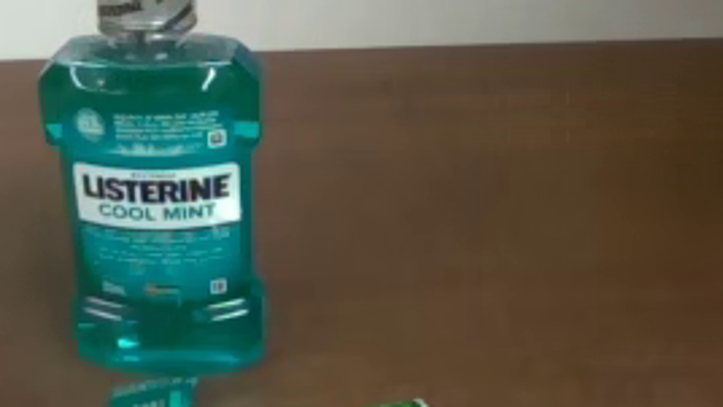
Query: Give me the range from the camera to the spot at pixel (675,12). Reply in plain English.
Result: Along the camera's viewing axis, the spot at pixel (675,12) is 0.665 meters out.
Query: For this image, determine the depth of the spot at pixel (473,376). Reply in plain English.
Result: The camera sees the spot at pixel (473,376) at a depth of 0.363 meters.
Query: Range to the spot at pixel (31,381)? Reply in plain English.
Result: Looking through the camera, the spot at pixel (31,381) is about 0.342 meters away.
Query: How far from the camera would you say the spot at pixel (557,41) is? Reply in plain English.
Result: The camera is separated from the spot at pixel (557,41) by 0.665 meters.
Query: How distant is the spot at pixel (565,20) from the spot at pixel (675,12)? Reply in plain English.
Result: The distance separating the spot at pixel (675,12) and the spot at pixel (565,20) is roughly 0.081 meters.
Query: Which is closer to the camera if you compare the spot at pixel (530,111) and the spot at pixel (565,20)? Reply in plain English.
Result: Looking at the spot at pixel (530,111) and the spot at pixel (565,20), what sits nearer the lens is the spot at pixel (530,111).
